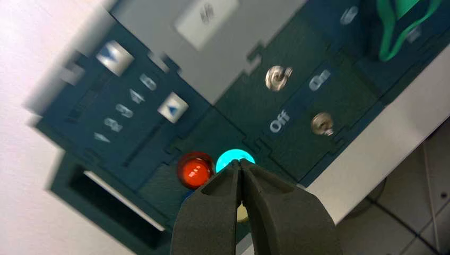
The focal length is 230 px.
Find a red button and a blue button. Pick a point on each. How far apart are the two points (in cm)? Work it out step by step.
Red button: pixel (196, 168), depth ≈ 18.4 cm
Blue button: pixel (233, 154), depth ≈ 19.1 cm
Offset in the image plane ≈ 3.2 cm
Depth offset = 19.1 - 18.4 = 0.7 cm
Distance = √(offset in the image plane² + depth offset²) = √(3.2² + 0.7²) = 3.3 cm
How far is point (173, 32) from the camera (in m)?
0.18
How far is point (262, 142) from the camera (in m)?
0.19
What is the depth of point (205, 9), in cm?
17.5
